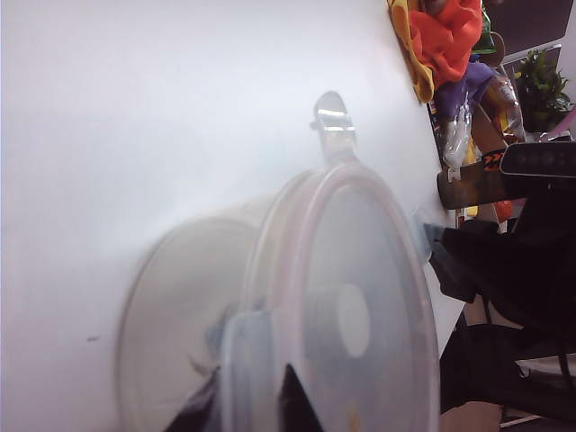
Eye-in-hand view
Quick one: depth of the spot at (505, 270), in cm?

Approx. 24.7 cm.

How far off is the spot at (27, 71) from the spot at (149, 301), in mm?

Approx. 99 mm.

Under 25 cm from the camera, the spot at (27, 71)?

Yep.

